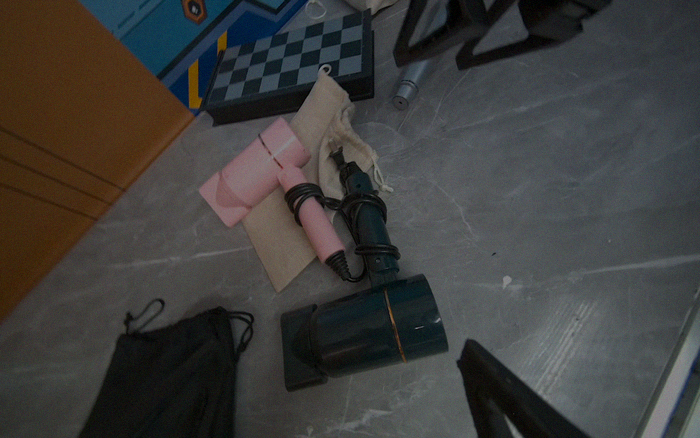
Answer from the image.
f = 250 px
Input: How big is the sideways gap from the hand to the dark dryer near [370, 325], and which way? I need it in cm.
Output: Right 2.5 centimeters.
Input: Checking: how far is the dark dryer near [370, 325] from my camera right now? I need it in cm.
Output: 21.4 centimeters.
